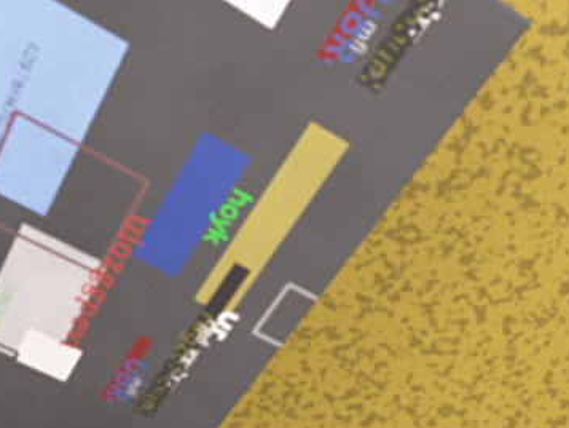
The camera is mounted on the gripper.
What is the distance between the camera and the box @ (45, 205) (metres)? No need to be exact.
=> 0.15 metres
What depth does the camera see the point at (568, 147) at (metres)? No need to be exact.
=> 0.20 metres
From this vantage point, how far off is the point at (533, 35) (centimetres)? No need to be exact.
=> 19 centimetres
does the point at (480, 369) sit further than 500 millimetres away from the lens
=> no
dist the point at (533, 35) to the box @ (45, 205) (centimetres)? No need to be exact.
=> 13 centimetres
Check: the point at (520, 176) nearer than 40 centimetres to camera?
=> yes
